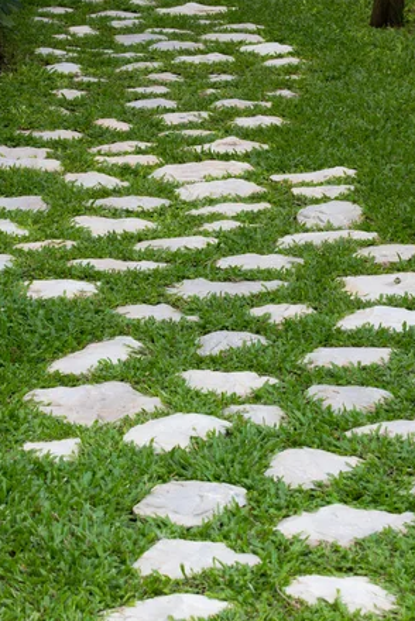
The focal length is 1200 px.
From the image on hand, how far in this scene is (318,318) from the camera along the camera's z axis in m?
3.89

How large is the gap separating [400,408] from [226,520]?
75 centimetres

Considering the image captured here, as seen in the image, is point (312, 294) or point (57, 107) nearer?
point (312, 294)

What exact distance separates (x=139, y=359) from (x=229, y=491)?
81cm

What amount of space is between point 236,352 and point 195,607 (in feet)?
4.28

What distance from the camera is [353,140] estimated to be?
5.78m

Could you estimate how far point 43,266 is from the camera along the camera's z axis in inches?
171

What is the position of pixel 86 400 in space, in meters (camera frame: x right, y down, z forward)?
(-0.34, 0.25, 3.38)

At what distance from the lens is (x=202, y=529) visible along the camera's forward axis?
2734 mm

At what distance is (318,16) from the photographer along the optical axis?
27.3 ft

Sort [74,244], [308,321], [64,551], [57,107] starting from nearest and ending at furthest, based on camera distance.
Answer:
[64,551] < [308,321] < [74,244] < [57,107]

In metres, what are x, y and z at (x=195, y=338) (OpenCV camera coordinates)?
(-0.04, 0.09, 3.77)

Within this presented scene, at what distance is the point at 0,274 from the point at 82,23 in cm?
447

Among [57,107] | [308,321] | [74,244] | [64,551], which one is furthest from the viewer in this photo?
[57,107]

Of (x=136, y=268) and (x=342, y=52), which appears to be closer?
(x=136, y=268)

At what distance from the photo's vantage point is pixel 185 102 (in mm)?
6533

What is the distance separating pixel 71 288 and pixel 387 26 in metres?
4.49

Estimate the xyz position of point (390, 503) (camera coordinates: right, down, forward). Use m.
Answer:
(0.43, 0.46, 2.85)

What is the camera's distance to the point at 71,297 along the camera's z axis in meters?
4.08

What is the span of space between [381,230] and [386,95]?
1941mm

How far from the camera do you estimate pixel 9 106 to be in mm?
6428

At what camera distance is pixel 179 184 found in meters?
5.30

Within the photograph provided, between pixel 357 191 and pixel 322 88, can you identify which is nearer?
pixel 357 191
